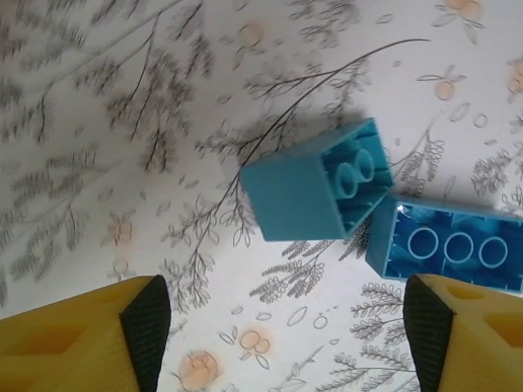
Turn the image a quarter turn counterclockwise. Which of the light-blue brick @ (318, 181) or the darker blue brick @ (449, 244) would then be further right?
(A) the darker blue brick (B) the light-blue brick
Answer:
(A) the darker blue brick
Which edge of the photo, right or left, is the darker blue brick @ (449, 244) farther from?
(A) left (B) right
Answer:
(A) left
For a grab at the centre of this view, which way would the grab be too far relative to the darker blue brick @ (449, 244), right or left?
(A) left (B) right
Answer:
(A) left
